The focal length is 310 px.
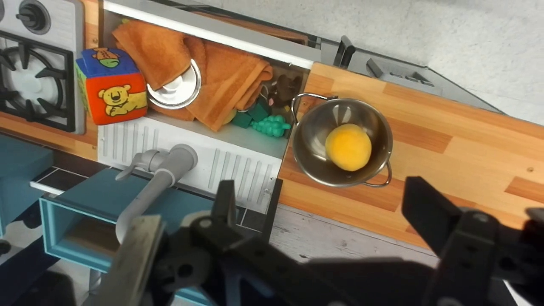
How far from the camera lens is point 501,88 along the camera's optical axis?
981 millimetres

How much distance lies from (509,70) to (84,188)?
1.16 m

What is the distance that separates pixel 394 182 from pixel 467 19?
0.70 meters

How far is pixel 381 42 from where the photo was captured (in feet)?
3.21

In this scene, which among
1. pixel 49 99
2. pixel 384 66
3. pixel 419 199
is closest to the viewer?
pixel 419 199

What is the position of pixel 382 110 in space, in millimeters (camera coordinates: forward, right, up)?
(474, 168, 65)

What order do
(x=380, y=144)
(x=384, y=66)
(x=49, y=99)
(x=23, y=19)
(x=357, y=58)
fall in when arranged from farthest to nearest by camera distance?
1. (x=357, y=58)
2. (x=384, y=66)
3. (x=49, y=99)
4. (x=23, y=19)
5. (x=380, y=144)

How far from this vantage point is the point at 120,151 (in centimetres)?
57.6

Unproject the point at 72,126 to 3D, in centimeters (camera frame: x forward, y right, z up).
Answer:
(55.3, -35.3, 4.9)

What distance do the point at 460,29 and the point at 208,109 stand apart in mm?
828

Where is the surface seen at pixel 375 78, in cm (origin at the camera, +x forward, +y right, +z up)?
(45.7, 15.2, 11.0)

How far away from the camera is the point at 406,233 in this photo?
559 mm

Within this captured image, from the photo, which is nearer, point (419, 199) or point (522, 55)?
point (419, 199)

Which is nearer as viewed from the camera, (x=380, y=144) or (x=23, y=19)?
(x=380, y=144)

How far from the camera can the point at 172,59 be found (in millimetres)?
518

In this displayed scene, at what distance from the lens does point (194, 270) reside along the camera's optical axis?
114mm

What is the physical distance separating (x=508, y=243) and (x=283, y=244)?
43.4cm

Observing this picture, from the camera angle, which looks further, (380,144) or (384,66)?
(384,66)

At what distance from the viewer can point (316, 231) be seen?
0.57m

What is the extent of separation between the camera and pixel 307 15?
0.98m

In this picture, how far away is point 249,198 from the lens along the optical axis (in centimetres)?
59.6

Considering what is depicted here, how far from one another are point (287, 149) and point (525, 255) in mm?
439

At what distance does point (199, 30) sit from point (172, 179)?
0.24 m
